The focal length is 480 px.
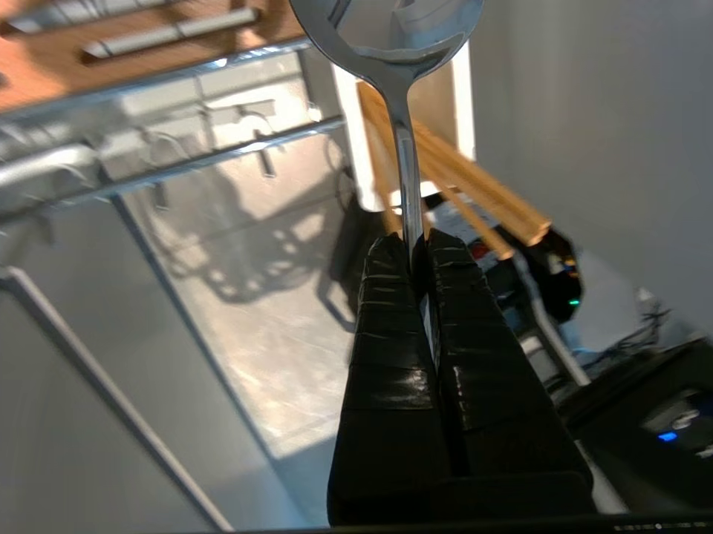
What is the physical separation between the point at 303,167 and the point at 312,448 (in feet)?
2.439

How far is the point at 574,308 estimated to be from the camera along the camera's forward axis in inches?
34.62

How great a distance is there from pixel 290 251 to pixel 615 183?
723mm

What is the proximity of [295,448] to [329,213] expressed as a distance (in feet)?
2.108

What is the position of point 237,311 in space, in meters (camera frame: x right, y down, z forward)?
(-0.226, 0.085, 0.929)

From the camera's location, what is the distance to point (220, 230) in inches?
32.77

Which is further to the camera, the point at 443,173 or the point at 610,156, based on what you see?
the point at 443,173

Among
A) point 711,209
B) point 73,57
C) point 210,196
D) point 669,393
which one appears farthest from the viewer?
point 210,196

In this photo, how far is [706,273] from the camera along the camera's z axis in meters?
0.181

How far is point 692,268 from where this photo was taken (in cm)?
18.7

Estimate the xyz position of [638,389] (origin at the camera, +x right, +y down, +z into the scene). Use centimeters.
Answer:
(27.8, 12.1, 45.9)

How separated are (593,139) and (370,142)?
12.6 centimetres

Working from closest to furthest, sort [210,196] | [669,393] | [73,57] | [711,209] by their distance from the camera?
[711,209]
[73,57]
[669,393]
[210,196]

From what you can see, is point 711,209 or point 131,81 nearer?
point 711,209

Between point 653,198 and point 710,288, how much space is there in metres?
0.042

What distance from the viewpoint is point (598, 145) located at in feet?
0.720

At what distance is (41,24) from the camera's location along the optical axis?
24.0cm

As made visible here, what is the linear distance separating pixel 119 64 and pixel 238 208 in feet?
1.876

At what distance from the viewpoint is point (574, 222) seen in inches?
10.06

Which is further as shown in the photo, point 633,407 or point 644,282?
point 633,407

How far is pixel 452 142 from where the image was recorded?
305 millimetres

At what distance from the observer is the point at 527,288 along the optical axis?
872mm

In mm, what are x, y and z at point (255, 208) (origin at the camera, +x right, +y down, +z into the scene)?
(-172, -100, 832)
